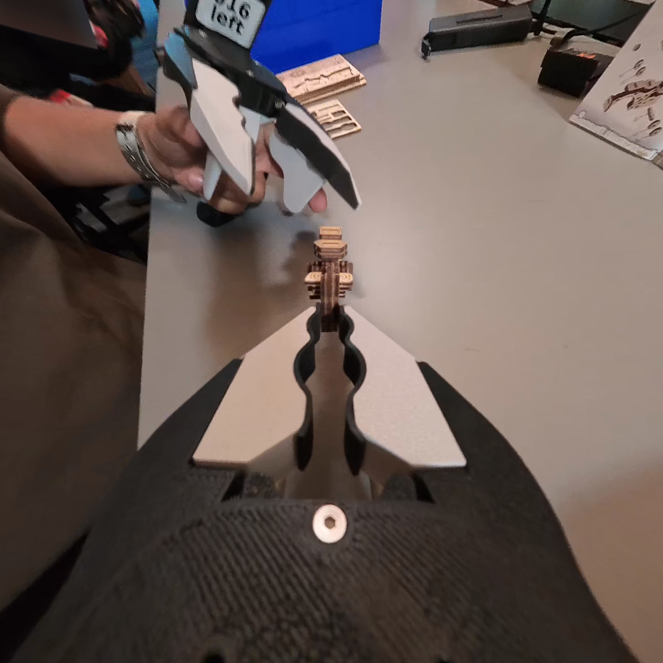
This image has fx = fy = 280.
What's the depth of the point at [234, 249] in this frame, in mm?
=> About 256 mm
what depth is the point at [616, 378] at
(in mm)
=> About 154 mm
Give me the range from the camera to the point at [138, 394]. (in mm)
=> About 206 mm
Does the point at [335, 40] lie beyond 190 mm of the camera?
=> Yes
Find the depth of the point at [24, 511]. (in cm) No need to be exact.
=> About 15 cm
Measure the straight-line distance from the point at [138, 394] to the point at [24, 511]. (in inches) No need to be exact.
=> About 3 in
